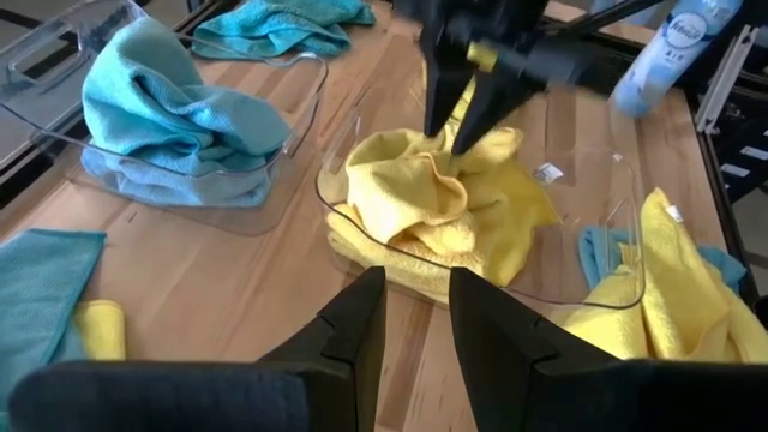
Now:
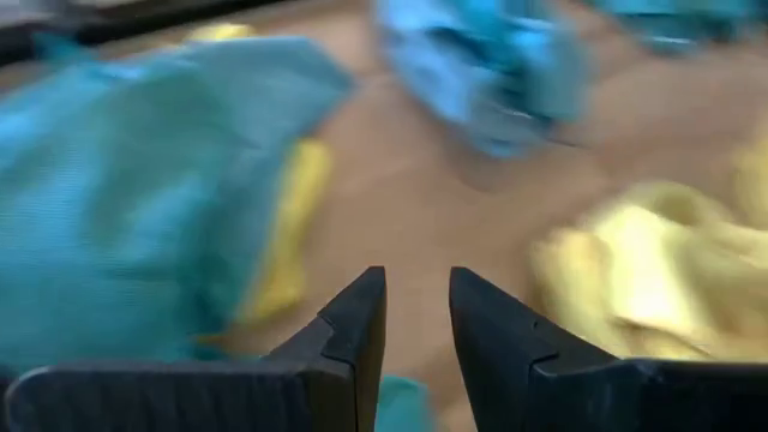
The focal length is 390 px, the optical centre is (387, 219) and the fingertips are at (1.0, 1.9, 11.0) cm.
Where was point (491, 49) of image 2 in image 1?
[183, 140]
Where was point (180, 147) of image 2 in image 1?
out of view
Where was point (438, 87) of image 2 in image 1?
[171, 190]
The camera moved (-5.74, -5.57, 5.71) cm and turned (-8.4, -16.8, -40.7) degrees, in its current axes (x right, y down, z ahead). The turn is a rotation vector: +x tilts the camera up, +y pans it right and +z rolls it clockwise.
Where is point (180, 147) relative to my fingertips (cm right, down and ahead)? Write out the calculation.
In image 1: out of view, so can't triangulate
Estimated depth: about 21.9 cm
Right of the camera = (x - centre x) * depth / focal length = (180 - 387) * 21.9 / 390 = -11.6 cm
Down from the camera = (y - centre y) * depth / focal length = (147 - 219) * 21.9 / 390 = -4.0 cm
From the fingertips = (right, down, depth) - fingertips = (-11.6, -4.0, 21.9) - (1.0, 1.9, 11.0) = (-12.6, -5.9, 10.9) cm
Would closing now pinch that exact spot? no
